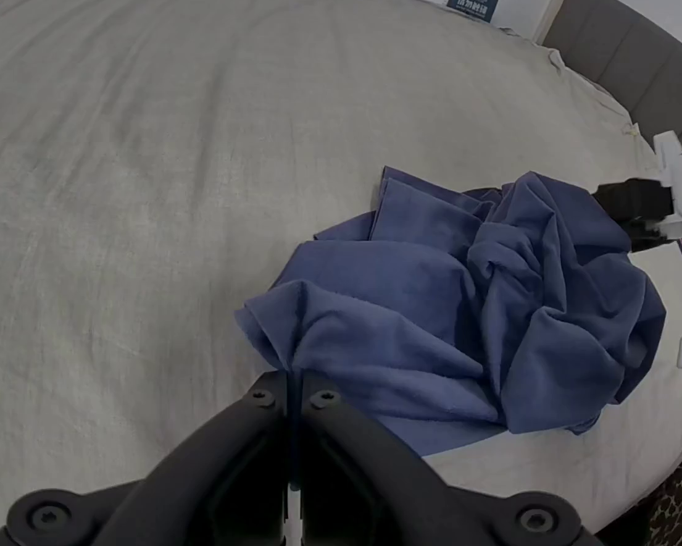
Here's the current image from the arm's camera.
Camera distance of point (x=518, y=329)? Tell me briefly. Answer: The camera is separated from point (x=518, y=329) by 20.1 cm.
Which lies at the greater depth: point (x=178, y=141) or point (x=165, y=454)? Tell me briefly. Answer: Out of point (x=178, y=141) and point (x=165, y=454), the one further from the camera is point (x=178, y=141).
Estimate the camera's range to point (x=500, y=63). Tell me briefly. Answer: Relative to the camera, point (x=500, y=63) sits at a depth of 59.8 cm.
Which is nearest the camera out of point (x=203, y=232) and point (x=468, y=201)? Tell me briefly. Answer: Out of point (x=203, y=232) and point (x=468, y=201), closest to the camera is point (x=203, y=232).
